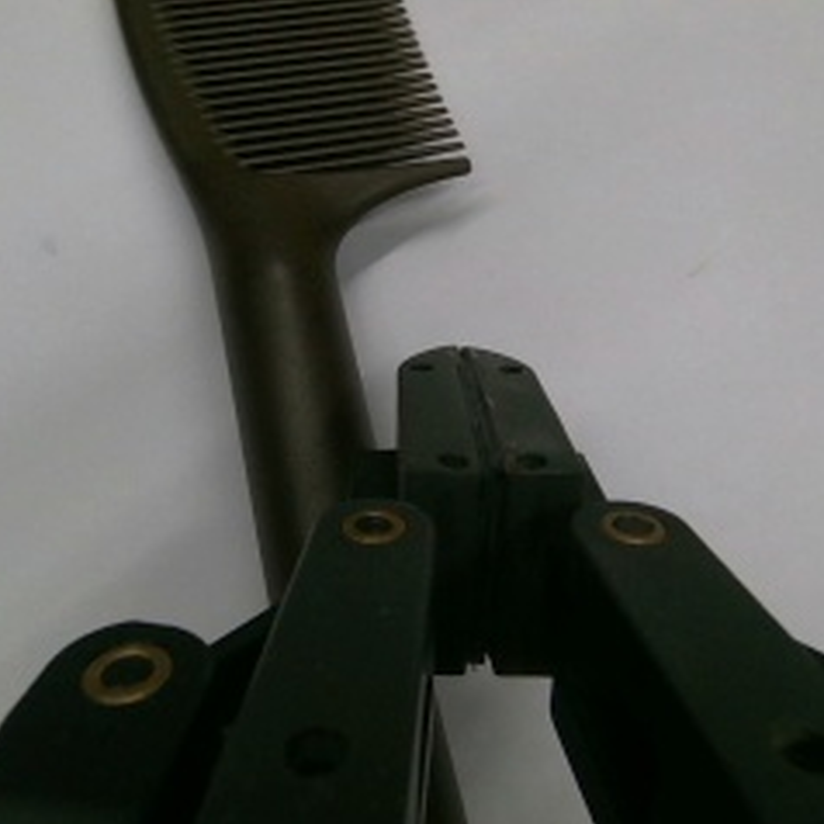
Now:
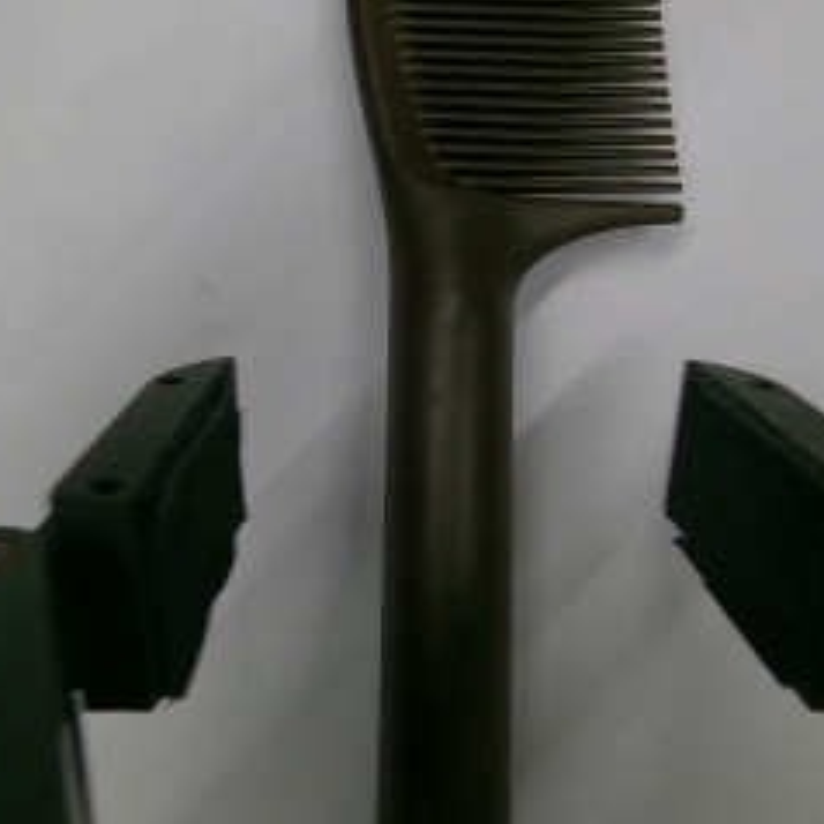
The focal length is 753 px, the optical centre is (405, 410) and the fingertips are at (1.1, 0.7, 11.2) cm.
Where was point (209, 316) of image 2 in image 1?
[57, 274]
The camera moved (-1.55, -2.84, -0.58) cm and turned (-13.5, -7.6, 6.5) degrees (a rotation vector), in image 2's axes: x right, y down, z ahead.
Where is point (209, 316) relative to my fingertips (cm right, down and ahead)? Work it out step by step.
In image 1: (57, 274)
Lens distortion: small
With the camera's turn undone = (57, 274) rotated by (13.5, 7.6, -6.5) degrees = (131, 129)
Disparity in y = 129 - 316 = -187 px
Pixels from centre = 129 - 410 = -281 px
Depth = (focal length × move down - pixels from centre × move ahead) / disparity = (753 × (-2.84) - (-281) × (-0.58)) / (-187) = (-2138.52 - 162.98) / (-187) = -2301.5 / (-187) = 12.3 cm
Right of the camera = (x - centre x) × depth / focal length = (209 - 405) × 12.3 / 753 = -3.2 cm
Down from the camera = (y - centre y) × depth / focal length = (316 - 410) × 12.3 / 753 = -1.5 cm
From the fingertips = (right, down, depth) - fingertips = (-3.2, -1.5, 12.3) - (1.1, 0.7, 11.2) = (-4.3, -2.2, 1.1) cm
Would the fingertips close on that exact spot? no
